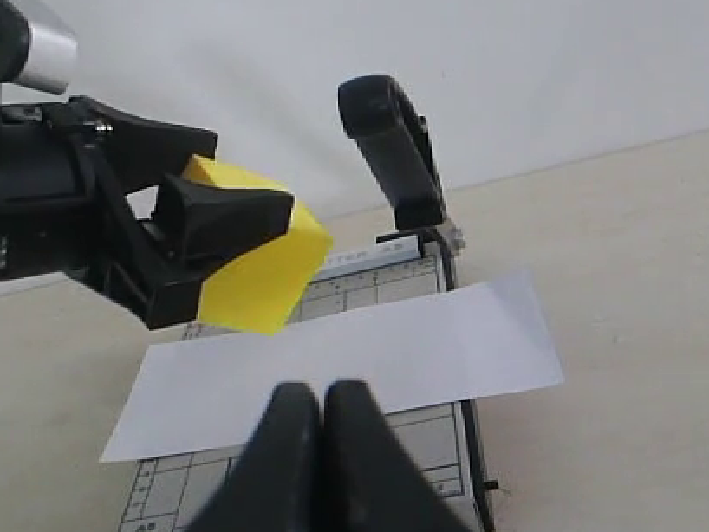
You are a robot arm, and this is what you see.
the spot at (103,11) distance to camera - 618mm
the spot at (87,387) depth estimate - 614mm
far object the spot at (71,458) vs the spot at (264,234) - the spot at (71,458)
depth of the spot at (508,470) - 435mm
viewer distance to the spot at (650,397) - 446mm
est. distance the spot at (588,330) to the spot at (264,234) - 232mm
